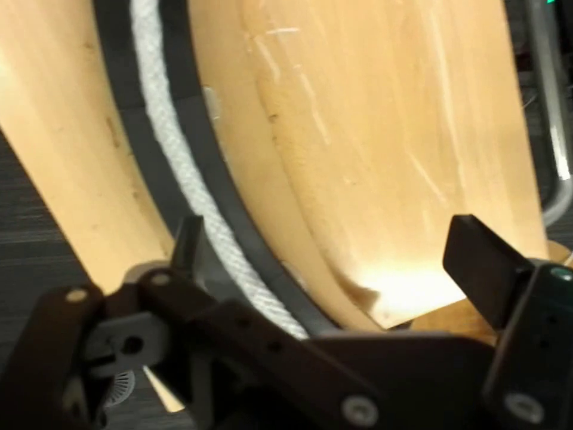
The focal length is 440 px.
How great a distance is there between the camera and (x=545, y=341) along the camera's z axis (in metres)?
0.089

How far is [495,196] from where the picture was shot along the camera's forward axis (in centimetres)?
46.3

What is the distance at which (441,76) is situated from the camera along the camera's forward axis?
41.9cm

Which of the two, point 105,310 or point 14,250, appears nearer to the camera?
point 105,310

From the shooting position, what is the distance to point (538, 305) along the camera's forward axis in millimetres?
102

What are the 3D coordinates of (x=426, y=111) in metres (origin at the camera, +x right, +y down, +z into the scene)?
(0.131, -0.097, 0.425)

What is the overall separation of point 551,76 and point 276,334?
493 millimetres

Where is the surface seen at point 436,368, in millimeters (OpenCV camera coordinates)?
(29, 30, 89)

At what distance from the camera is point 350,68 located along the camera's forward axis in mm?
406

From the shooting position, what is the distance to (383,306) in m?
0.487

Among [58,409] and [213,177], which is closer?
[58,409]

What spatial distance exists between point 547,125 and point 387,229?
0.207 meters

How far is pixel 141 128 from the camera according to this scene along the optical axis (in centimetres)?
34.0

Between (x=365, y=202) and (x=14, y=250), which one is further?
(x=14, y=250)

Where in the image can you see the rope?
(175,143)

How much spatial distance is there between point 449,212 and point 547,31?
20.0 cm

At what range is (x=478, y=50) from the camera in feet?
1.374

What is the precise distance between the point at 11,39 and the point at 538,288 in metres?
0.420
